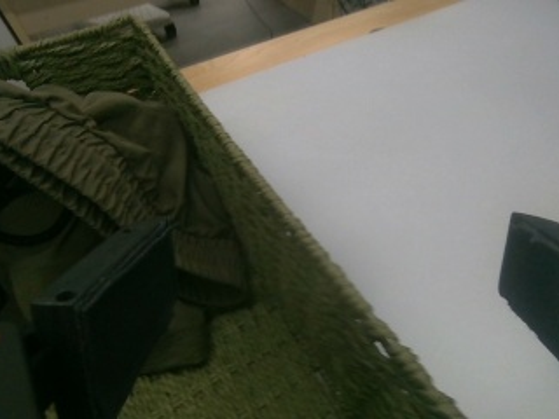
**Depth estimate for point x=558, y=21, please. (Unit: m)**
about 0.496 m

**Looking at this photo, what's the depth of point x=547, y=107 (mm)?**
about 383 mm

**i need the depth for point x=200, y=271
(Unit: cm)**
about 23.0 cm

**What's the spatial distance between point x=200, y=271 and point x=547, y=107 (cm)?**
about 39.2 cm

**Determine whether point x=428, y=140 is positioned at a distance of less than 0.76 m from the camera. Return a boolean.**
true

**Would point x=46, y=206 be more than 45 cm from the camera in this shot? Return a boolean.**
false

